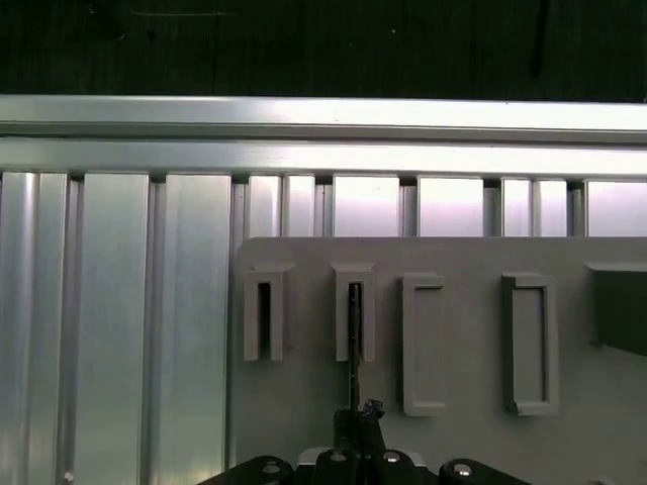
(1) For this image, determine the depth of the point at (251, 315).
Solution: 15.7 cm
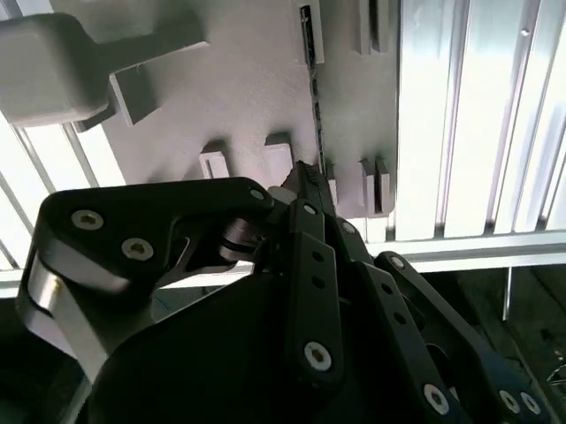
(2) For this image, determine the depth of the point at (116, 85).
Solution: 19.8 cm
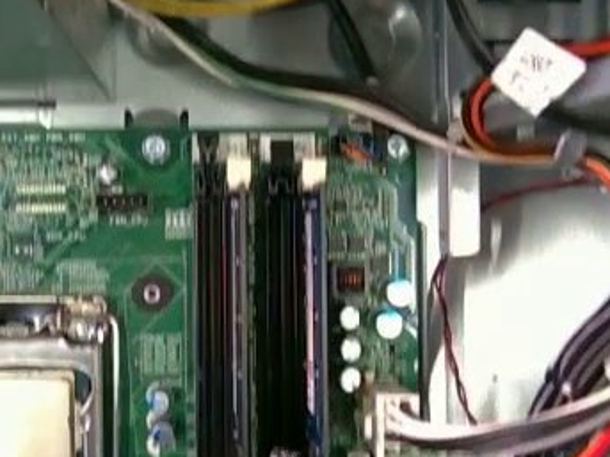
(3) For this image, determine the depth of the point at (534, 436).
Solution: 17.3 cm
